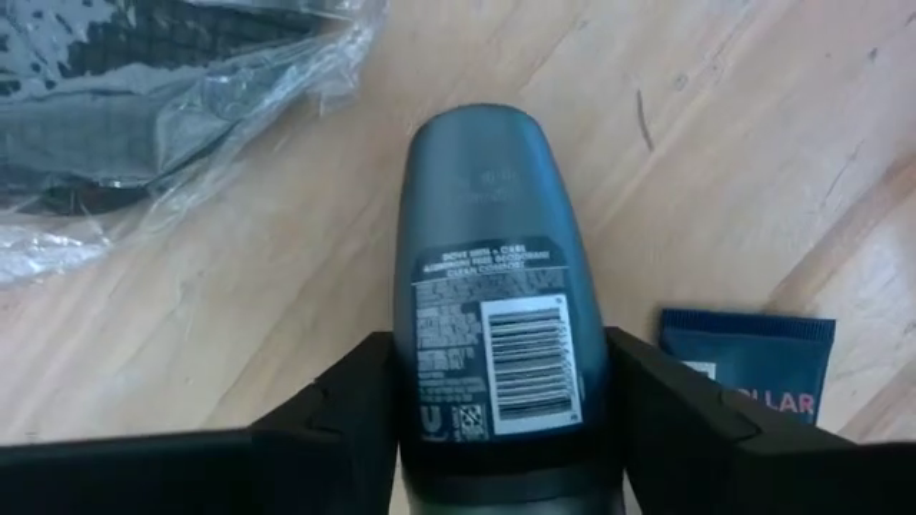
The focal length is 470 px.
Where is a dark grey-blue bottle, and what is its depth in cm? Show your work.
Location: (494, 288)
Edge pixels: (394, 317), (597, 307)
Size in pixels = √((597 - 394)² + (317 - 307)²) = 203 px
Physical size ≈ 3.8 cm
Depth = focal length × physical size / size in pixels = 470 × 3.8 / 203 = 8.8 cm
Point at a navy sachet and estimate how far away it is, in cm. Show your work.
Location: (744, 359)
Edge pixels: (657, 341), (826, 372)
Size in pixels = √((826 - 657)² + (372 - 341)²) = 172 px
Physical size ≈ 4.2 cm
Depth = focal length × physical size / size in pixels = 470 × 4.2 / 172 = 11.5 cm
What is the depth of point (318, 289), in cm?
10.6
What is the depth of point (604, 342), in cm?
9.1
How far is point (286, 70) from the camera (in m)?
0.084
